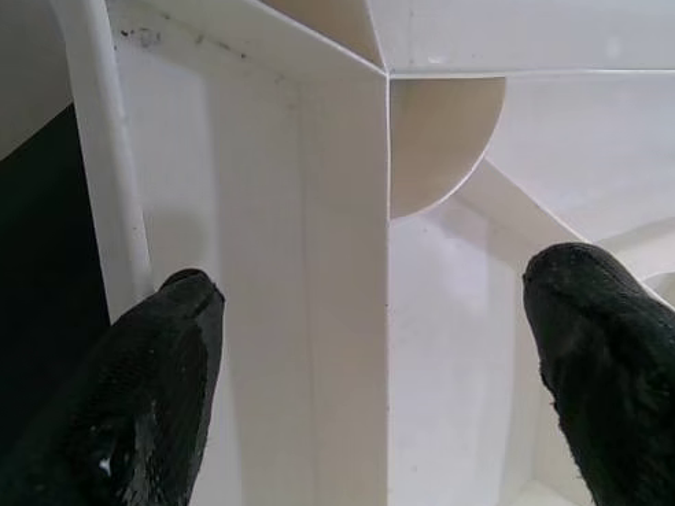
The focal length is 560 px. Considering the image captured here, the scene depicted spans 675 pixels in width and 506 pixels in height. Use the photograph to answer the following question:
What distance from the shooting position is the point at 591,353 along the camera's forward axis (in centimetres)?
7.6

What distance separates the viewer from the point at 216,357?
0.326 feet

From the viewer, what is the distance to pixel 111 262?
0.107 metres

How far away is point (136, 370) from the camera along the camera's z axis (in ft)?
0.228

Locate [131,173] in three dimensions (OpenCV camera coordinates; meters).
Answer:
(-0.038, -0.015, 0.102)

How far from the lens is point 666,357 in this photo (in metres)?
0.066

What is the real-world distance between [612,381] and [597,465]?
1.4 centimetres

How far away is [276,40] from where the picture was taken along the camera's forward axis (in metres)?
0.123

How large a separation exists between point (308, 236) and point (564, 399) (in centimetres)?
9.1

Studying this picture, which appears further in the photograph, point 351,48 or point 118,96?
point 351,48

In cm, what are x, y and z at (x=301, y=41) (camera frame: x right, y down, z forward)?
(-0.8, -4.7, 12.2)

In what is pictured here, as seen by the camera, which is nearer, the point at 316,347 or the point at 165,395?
the point at 165,395

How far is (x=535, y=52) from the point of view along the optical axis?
0.152 meters

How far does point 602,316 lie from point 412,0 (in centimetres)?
8.8

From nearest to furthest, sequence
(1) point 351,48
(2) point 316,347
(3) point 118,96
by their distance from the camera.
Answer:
(3) point 118,96 < (1) point 351,48 < (2) point 316,347

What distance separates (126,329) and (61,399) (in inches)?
0.58

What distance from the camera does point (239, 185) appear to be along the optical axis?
0.484ft

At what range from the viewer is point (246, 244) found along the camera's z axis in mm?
153

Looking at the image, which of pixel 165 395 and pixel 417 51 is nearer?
pixel 165 395

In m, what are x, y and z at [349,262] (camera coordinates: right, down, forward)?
(0.003, 0.003, 0.156)

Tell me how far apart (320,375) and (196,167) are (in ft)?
0.259

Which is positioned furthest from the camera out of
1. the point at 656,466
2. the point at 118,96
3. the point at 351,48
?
the point at 351,48

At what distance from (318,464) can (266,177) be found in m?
0.101
